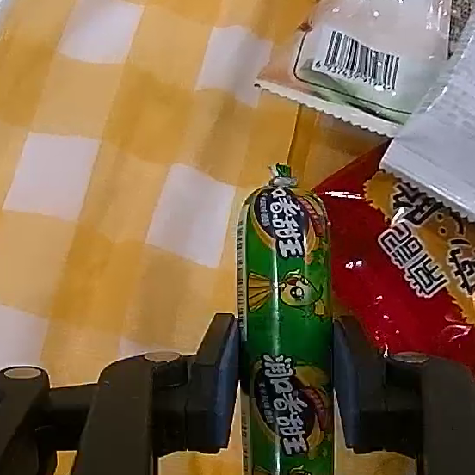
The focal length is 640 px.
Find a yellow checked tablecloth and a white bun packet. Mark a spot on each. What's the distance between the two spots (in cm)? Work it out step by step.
Yellow checked tablecloth: pixel (118, 86), depth ≈ 21.8 cm
White bun packet: pixel (367, 17), depth ≈ 20.7 cm
Gap across the image ≈ 8.8 cm
Depth gap = 21.8 - 20.7 = 1.1 cm
Straight-line distance = √(gap across the image² + depth gap²) = √(8.8² + 1.1²) = 8.9 cm
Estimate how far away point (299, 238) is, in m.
0.144
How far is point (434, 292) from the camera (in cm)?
20.1
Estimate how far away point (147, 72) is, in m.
0.223
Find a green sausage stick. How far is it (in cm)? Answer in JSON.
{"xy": [286, 284], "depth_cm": 14.0}
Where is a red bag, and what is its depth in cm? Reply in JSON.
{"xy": [428, 267], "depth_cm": 20.2}
